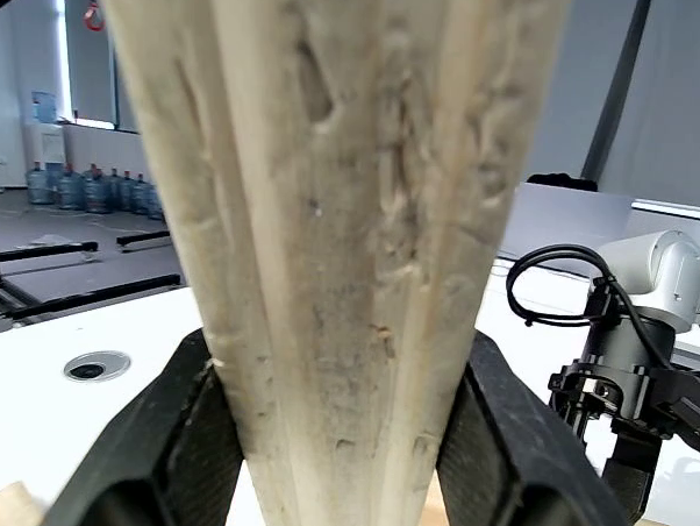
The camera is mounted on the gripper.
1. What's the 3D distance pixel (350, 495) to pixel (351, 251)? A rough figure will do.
0.06 m.
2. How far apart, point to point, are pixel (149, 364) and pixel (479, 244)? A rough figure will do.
0.39 m.
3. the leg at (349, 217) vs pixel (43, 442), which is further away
Pixel (43, 442).
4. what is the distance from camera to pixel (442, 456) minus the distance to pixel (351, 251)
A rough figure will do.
0.02 m.
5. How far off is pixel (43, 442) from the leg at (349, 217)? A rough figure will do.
0.33 m.
